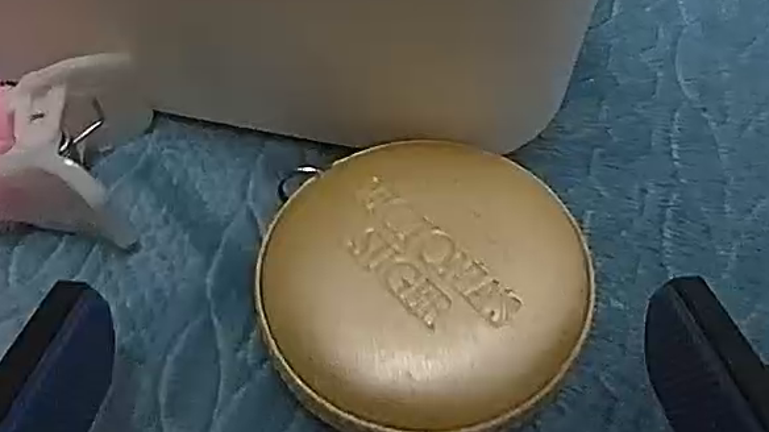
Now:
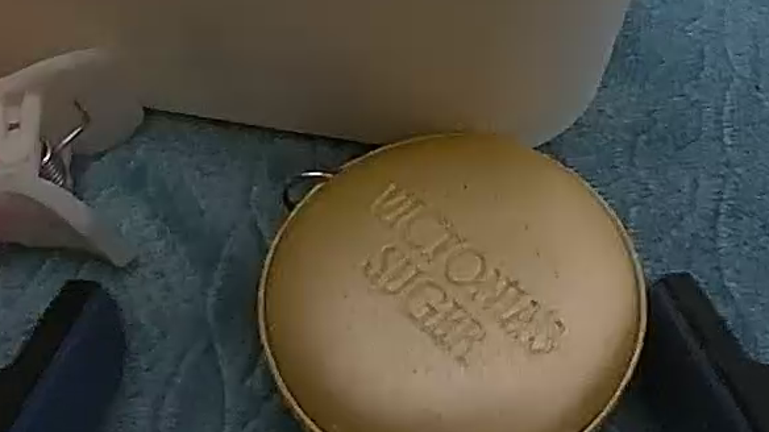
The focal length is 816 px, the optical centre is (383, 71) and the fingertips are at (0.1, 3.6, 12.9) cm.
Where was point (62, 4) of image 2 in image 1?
[73, 7]
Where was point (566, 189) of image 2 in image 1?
[528, 190]
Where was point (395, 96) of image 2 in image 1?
[377, 107]
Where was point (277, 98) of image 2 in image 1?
[272, 104]
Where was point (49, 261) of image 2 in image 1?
[60, 244]
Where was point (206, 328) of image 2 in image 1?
[204, 304]
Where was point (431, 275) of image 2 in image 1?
[406, 256]
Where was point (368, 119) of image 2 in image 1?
[353, 126]
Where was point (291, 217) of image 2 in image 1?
[285, 206]
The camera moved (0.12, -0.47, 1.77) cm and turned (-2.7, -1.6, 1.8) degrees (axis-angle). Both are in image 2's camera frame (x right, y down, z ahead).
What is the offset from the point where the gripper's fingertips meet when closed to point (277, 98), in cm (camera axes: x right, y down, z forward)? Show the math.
Match in image 1: (272, 104)
Lens distortion: small
With the camera's turn undone = (272, 104) rotated by (2.7, 1.6, -1.8) degrees = (296, 69)
Disparity in y = 69 - 98 = -29 px
Pixels from centre = 69 - 71 = -2 px
Depth = (focal length * move down - pixels from centre * move ahead) / disparity = (816 * (-0.47) - (-2) * 1.77) / (-29) = (-383.52 - (-3.54)) / (-29) = -379.98 / (-29) = 13.1 cm
Right of the camera = (x - centre x) * depth / focal length = (277 - 383) * 13.1 / 816 = -1.7 cm
Down from the camera = (y - centre y) * depth / focal length = (98 - 71) * 13.1 / 816 = 0.4 cm
From the fingertips = (right, down, depth) - fingertips = (-1.7, 0.4, 13.1) - (0.1, 3.6, 12.9) = (-1.8, -3.2, 0.2) cm
If I closed now, would that point be between the fingertips? no
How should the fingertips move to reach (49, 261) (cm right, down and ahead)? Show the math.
Match in image 1: (60, 244)
Lens distortion: significant, but it mostly cancels in the depth
With the camera's turn undone = (60, 244) rotated by (2.7, 1.6, -1.8) degrees = (94, 212)
Disparity in y = 212 - 261 = -49 px
Pixels from centre = 212 - 71 = 141 px
Depth = (focal length * move down - pixels from centre * move ahead) / disparity = (816 * (-0.47) - 141 * 1.77) / (-49) = (-383.52 - 249.57) / (-49) = -633.09 / (-49) = 12.9 cm
Right of the camera ~ -5.7 cm
Down from the camera ~ 3.3 cm
From the fingertips = (right, down, depth) - fingertips = (-5.7, 3.3, 12.9) - (0.1, 3.6, 12.9) = (-5.8, -0.3, 0.0) cm
If I closed now, would that point be between the fingertips? no
